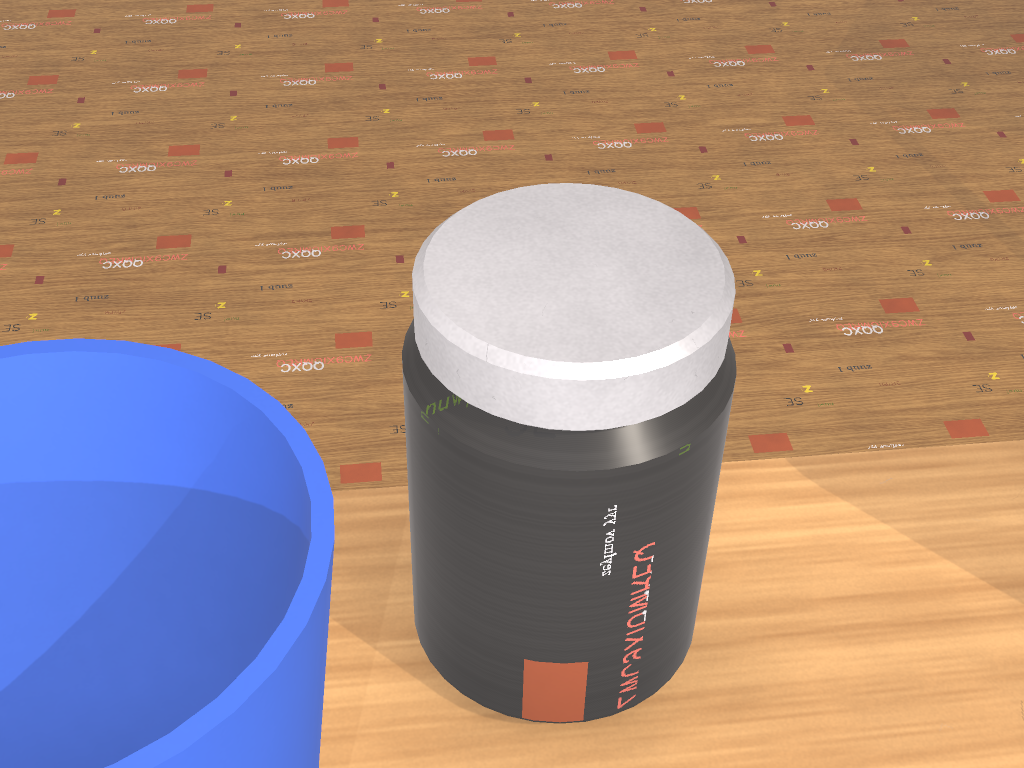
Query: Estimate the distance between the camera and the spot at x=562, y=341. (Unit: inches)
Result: ~8.7 inches.
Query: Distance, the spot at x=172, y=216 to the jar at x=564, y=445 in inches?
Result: ~64.1 inches.
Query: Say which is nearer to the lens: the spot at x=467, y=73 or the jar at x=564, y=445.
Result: The jar at x=564, y=445.
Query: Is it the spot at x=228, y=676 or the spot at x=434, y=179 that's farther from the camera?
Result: The spot at x=434, y=179.
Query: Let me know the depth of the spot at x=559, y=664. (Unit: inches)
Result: ~10.3 inches.
